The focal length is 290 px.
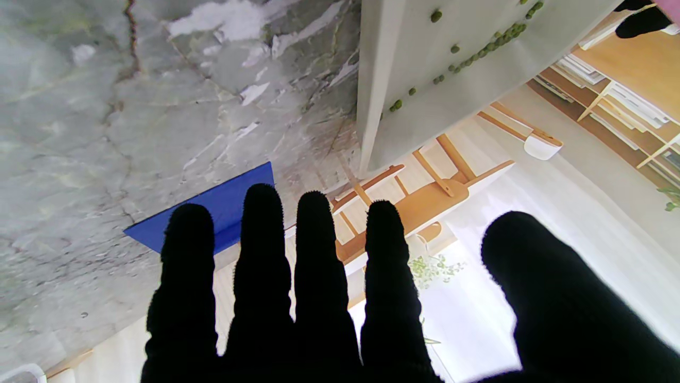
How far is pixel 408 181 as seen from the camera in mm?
518

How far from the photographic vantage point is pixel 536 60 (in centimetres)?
27.2

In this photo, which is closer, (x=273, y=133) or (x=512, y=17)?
(x=273, y=133)

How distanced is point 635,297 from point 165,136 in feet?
1.891

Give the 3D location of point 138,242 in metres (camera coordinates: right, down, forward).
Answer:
(-0.153, 0.039, 0.227)

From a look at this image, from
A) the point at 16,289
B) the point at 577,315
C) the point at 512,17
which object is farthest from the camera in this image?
the point at 512,17

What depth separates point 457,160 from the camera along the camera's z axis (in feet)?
1.673

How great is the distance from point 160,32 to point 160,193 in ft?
0.378

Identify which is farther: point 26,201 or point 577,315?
point 26,201

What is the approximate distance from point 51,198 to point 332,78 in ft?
0.507

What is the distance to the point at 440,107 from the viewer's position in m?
0.273

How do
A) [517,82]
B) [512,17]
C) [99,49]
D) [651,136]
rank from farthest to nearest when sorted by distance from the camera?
1. [651,136]
2. [517,82]
3. [512,17]
4. [99,49]

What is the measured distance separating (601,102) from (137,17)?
0.670 metres

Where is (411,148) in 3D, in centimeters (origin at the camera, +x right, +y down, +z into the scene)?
(7.5, -4.3, 27.6)

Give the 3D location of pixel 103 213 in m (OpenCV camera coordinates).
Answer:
(-0.132, 0.011, 0.166)

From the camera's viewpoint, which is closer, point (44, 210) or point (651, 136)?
point (44, 210)

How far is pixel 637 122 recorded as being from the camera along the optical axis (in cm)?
46.6

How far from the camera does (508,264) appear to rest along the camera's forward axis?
7.9cm

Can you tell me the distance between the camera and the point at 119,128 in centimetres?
11.9

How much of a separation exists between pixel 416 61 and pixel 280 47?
118 mm

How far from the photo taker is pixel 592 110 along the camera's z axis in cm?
49.1

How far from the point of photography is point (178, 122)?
0.135 m

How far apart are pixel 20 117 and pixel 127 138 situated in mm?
36
